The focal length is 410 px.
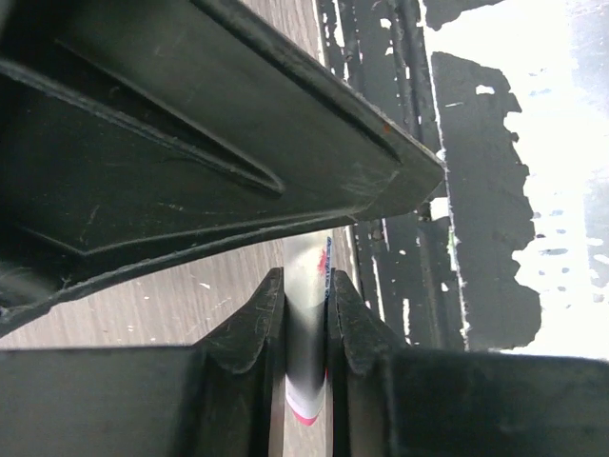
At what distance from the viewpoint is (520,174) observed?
0.743ft

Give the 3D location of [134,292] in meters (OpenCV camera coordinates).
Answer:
(-0.137, 0.052, 0.333)

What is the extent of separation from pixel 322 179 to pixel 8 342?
1.446 feet

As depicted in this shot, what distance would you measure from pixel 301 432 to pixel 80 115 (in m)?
0.289

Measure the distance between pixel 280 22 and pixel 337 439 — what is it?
0.259 metres

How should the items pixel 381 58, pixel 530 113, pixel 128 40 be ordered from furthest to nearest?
pixel 381 58 → pixel 530 113 → pixel 128 40

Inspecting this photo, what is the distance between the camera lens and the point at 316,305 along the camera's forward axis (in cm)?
10.9

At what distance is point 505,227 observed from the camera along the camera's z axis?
9.15 inches

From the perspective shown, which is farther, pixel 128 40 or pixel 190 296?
pixel 190 296

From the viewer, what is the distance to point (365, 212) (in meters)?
0.089

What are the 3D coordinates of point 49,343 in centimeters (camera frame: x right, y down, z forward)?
(-23.2, 10.5, 37.4)

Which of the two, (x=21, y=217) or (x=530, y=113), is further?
(x=530, y=113)

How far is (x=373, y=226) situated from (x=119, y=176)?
204mm

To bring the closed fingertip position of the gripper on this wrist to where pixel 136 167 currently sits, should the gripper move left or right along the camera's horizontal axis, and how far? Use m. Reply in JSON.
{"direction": "left", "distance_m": 0.029}

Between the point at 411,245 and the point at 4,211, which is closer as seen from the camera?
the point at 4,211

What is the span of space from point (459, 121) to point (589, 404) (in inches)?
8.90

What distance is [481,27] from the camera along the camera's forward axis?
0.223m

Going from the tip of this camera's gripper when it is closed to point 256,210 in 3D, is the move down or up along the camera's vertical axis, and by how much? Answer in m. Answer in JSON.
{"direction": "up", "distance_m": 0.022}

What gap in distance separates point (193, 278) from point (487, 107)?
0.754 feet

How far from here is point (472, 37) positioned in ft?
0.740

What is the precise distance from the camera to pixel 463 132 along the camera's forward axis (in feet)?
0.766

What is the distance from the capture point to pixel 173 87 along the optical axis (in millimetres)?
66

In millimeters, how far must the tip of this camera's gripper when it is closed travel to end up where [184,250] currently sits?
74

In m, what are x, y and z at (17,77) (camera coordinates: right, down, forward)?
(-0.038, -0.020, 0.054)

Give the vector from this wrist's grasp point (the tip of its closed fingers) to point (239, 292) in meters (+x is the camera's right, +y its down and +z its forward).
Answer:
(-0.047, 0.028, 0.151)

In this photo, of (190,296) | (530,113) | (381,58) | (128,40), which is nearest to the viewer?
(128,40)

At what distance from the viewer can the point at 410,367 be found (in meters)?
0.033
